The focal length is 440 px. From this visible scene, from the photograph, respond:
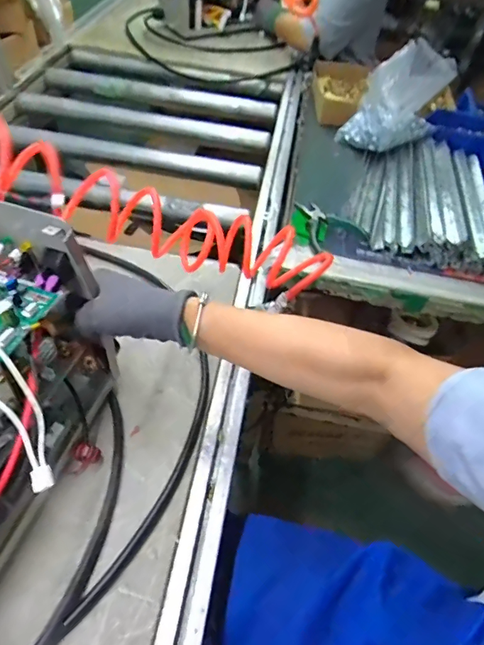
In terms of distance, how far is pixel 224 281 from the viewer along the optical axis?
2.180 ft

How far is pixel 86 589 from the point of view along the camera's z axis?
392 millimetres

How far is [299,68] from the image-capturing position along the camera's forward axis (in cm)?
120.3

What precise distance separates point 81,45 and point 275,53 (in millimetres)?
569

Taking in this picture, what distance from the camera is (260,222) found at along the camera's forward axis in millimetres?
773

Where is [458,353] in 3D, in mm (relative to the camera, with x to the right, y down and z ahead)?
(522, 74, 1057)

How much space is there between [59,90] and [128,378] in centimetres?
94.8

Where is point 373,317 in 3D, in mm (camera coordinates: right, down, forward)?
(299, -10, 998)

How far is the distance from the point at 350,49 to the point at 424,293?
0.932 metres

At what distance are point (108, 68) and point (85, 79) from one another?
0.125 meters

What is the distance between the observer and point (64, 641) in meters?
0.367

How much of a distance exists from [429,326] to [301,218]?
1.613 ft

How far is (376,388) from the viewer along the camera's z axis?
1.195 ft

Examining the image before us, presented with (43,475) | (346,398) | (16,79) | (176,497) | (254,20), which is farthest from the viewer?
(254,20)

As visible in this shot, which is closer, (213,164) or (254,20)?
(213,164)

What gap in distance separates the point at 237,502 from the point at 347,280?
74.6cm

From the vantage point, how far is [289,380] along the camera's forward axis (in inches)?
15.71

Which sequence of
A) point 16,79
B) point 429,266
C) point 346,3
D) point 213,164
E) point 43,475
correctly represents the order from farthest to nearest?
point 346,3 > point 16,79 > point 213,164 > point 429,266 > point 43,475

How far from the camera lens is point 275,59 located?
4.435 ft

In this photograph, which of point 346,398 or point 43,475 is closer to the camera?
point 43,475

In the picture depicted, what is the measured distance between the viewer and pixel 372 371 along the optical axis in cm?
36.7

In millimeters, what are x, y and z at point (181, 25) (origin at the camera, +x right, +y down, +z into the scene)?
(-176, -864, 1273)

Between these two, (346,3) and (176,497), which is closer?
(176,497)
